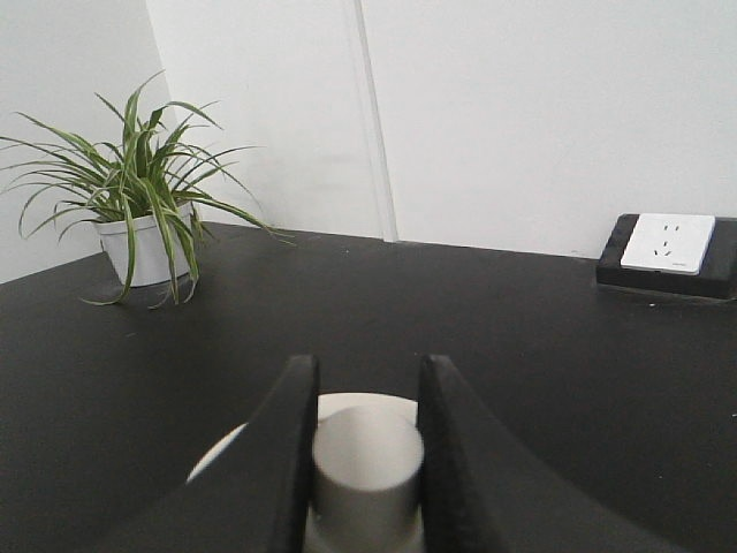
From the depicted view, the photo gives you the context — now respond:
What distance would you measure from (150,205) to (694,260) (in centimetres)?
86.7

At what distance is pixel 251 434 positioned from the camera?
8.9 centimetres

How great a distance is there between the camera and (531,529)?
0.065 meters

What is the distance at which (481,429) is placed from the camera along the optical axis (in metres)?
0.090

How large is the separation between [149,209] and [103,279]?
0.226 m

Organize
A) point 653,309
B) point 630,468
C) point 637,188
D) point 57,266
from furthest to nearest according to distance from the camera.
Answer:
point 57,266, point 637,188, point 653,309, point 630,468

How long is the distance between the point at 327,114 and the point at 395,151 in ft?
0.603

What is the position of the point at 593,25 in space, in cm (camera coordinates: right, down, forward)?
(28.2, -29.4, 71.1)

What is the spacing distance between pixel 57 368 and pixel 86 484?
318 millimetres

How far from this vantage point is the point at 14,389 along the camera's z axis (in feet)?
2.370

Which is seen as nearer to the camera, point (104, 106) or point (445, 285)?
point (445, 285)

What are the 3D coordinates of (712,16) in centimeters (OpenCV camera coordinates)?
(37.7, -26.8, 62.0)

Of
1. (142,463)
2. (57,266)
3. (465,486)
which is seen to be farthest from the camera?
(57,266)

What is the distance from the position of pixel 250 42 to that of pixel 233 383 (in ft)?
2.742

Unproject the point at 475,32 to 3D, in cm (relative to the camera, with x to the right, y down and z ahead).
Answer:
(15.7, -33.3, 83.0)

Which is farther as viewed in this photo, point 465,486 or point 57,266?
point 57,266

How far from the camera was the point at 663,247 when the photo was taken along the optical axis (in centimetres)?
68.1

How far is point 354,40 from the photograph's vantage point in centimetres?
99.2

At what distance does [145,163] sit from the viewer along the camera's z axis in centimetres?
101.3

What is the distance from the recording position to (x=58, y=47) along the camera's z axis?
130.0 cm

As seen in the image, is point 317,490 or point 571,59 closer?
point 317,490

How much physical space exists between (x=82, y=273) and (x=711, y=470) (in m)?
1.216

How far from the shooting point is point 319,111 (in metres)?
1.127
